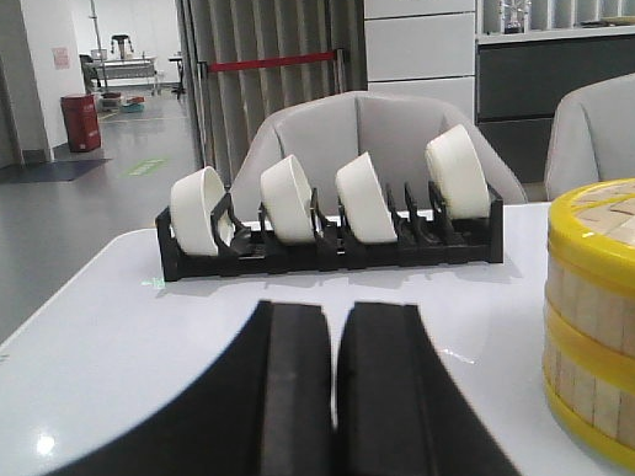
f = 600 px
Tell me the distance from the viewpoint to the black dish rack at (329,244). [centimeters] 72.2
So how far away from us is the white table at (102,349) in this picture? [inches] 22.8
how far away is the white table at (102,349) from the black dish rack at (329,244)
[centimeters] 27.5
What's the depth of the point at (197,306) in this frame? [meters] 0.650
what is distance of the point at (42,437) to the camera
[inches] 18.1
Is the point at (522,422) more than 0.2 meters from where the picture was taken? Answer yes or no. yes
